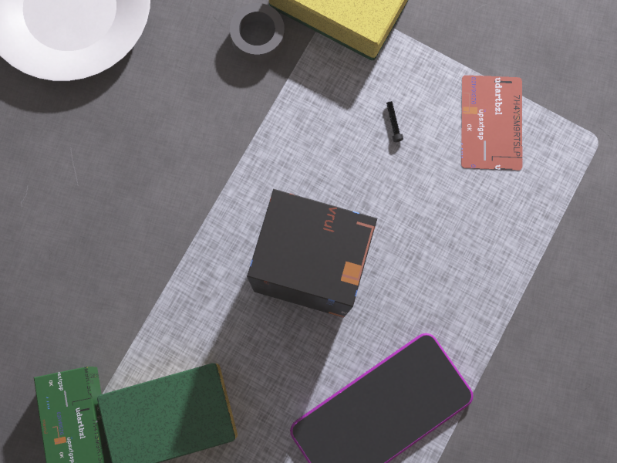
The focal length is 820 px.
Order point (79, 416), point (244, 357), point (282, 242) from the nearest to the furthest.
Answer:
1. point (282, 242)
2. point (79, 416)
3. point (244, 357)

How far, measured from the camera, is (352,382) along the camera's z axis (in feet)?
2.25

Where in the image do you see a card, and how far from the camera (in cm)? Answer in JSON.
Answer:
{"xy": [491, 123], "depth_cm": 73.3}

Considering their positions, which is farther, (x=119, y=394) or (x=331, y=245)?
(x=119, y=394)

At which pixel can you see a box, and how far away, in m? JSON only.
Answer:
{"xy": [311, 253], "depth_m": 0.598}

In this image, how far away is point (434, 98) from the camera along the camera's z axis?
2.419 feet

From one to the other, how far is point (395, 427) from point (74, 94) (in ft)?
1.32

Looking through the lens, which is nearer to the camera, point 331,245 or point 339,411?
point 331,245

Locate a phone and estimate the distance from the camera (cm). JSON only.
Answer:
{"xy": [385, 407], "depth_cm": 68.1}

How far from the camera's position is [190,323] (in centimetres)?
69.8

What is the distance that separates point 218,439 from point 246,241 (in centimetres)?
16.8

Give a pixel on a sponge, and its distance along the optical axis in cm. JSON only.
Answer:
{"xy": [168, 417], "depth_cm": 65.1}

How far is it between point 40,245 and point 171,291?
0.396ft

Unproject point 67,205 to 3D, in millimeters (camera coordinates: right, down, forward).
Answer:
(-210, -22, 715)

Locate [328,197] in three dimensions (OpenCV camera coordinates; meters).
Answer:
(0.018, -0.029, 0.720)

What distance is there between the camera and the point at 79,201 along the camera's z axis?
0.72 metres

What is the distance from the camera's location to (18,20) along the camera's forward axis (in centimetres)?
73.7

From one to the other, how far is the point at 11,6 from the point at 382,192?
1.218 ft

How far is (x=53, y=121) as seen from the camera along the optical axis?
72.8cm

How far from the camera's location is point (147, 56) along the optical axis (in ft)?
2.43

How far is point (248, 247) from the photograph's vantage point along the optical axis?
0.71m
